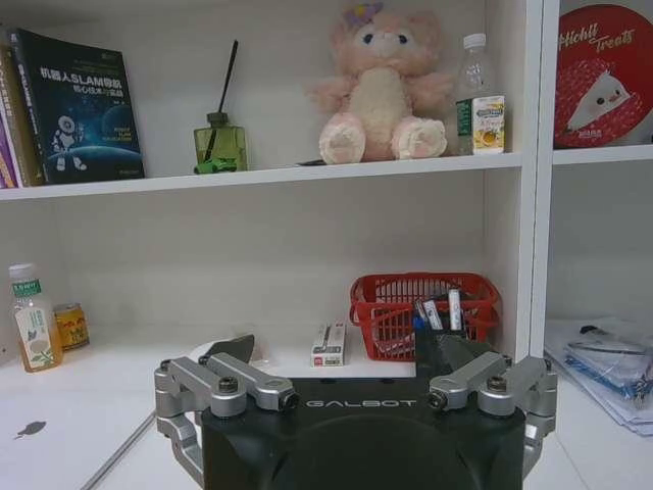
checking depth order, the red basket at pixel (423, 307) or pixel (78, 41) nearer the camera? The red basket at pixel (423, 307)
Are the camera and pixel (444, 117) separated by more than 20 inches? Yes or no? Yes
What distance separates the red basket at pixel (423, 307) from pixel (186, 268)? 22.4 inches
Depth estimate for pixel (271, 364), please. 29.6 inches
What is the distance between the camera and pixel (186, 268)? 37.2 inches
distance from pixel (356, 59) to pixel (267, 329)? 22.6 inches
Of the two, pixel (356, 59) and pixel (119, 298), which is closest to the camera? Pixel (356, 59)
